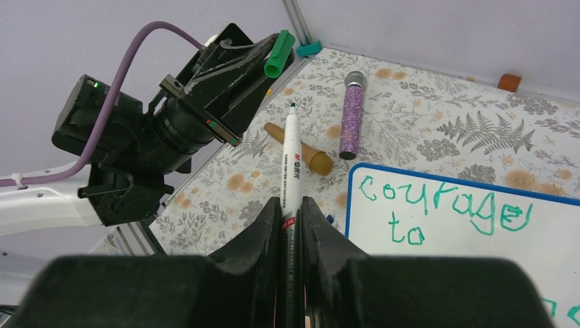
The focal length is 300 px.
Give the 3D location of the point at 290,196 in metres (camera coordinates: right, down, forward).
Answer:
(-0.001, 0.013, 0.131)

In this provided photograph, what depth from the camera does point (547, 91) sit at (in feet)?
1.78

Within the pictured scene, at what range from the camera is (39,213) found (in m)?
0.30

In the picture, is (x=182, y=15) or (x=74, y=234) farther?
(x=74, y=234)

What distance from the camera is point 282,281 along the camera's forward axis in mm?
103

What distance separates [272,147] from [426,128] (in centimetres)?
35.0

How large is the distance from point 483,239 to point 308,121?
481 millimetres

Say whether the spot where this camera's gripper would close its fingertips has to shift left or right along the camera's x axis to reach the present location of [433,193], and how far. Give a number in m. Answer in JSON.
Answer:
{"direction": "right", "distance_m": 0.171}

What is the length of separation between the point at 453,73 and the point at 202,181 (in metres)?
0.65

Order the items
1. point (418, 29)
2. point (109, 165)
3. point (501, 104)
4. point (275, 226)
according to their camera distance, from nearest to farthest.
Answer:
point (275, 226) < point (109, 165) < point (501, 104) < point (418, 29)

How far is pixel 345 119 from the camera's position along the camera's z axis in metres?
0.65

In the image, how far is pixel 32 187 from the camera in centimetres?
29.7

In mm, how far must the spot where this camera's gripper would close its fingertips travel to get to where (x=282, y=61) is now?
97

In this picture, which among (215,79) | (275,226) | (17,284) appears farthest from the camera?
(17,284)

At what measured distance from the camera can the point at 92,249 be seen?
766mm

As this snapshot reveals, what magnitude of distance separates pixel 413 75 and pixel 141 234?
2.519 ft

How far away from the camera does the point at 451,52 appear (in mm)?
621

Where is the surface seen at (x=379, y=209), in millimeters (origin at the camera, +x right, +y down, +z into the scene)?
(118, 57, 399)

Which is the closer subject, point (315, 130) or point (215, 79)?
point (215, 79)

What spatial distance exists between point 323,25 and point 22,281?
83.6 cm

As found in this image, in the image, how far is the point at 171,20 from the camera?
0.66m

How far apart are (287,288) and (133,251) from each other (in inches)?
29.23

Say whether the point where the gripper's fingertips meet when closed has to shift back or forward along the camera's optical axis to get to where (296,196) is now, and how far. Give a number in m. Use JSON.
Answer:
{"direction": "back", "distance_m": 0.018}

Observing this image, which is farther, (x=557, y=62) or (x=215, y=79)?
(x=557, y=62)

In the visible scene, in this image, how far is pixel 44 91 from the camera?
1.843ft

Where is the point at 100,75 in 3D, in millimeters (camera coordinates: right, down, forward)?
(-402, -192, 612)

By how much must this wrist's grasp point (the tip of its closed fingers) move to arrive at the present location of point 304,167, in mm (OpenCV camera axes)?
(26, -19, 512)
